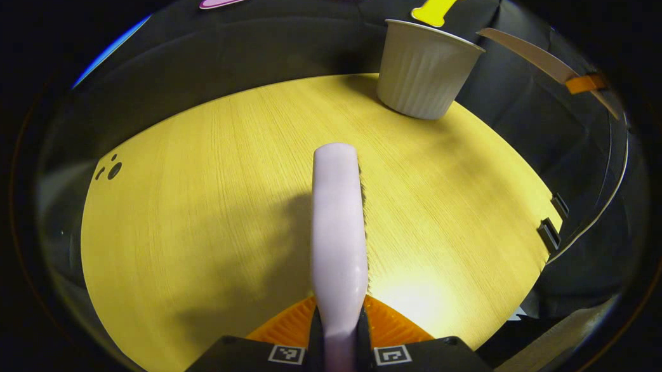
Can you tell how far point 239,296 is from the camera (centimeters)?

About 16.7 cm

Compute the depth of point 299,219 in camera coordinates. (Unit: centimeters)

About 22.5 cm

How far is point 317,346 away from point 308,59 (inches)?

About 19.9 in

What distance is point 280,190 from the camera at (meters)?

About 0.247 m

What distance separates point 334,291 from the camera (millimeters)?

About 98 mm

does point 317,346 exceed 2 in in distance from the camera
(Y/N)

Y

